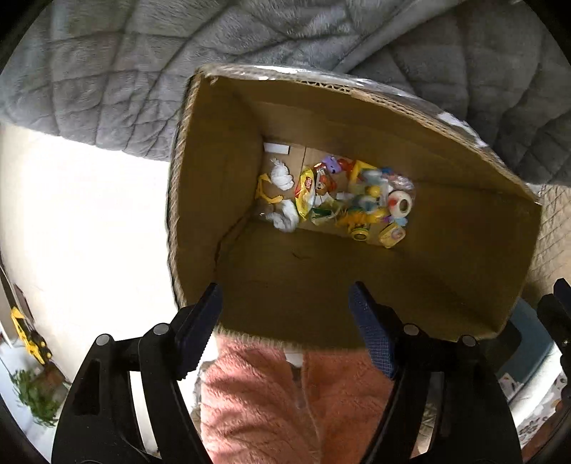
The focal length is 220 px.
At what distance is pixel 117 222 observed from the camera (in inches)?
20.08

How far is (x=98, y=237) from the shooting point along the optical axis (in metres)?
0.518

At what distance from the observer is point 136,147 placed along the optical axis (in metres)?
0.221

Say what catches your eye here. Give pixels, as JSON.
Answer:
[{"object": "grey quilted blanket", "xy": [107, 71]}, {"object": "open cardboard box", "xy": [221, 161]}, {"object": "crumpled white tissue", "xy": [286, 218]}]
